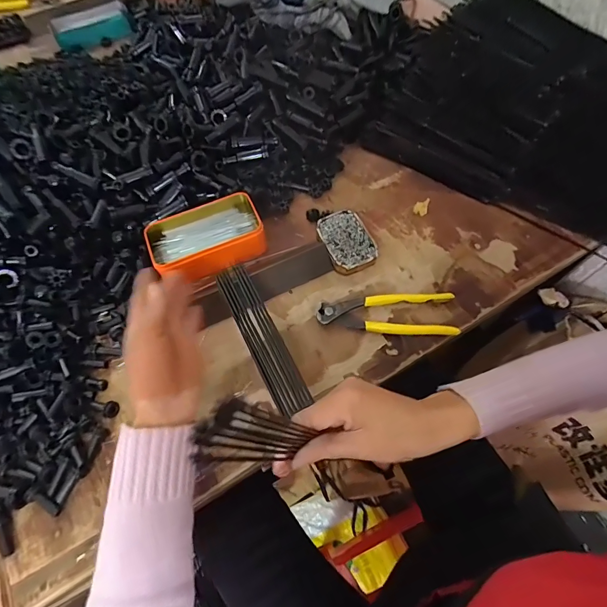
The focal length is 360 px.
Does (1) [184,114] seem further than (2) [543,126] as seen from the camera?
Yes

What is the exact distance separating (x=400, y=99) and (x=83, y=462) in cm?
62.2

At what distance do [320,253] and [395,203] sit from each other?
14.1 centimetres

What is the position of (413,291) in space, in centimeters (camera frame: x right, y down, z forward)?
(14.0, -1.5, 46.2)

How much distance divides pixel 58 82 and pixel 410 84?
1.838 ft

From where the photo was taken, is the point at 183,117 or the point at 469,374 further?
the point at 469,374

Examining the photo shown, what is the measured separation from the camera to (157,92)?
0.62 metres

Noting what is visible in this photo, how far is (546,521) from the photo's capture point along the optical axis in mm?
463

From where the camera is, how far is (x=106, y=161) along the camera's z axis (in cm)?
49.0

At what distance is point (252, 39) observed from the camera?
61.2cm

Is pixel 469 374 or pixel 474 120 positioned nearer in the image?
pixel 474 120

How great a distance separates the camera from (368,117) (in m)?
0.57

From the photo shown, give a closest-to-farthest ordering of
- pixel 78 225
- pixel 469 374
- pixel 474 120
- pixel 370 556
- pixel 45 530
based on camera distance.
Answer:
pixel 45 530 → pixel 78 225 → pixel 474 120 → pixel 469 374 → pixel 370 556

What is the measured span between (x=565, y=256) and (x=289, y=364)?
0.38m

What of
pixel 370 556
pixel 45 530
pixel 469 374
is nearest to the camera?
pixel 45 530

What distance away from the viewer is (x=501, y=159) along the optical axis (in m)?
0.50

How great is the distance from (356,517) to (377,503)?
70 millimetres

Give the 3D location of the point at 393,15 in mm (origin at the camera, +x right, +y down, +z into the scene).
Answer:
(156, -502, 632)

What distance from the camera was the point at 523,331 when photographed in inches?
27.23

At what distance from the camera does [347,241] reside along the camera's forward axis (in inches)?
18.72

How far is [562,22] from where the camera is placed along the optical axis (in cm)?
48.1

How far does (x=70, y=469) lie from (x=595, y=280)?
0.84 meters

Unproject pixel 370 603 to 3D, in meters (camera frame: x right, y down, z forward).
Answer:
(0.086, 0.385, 0.466)
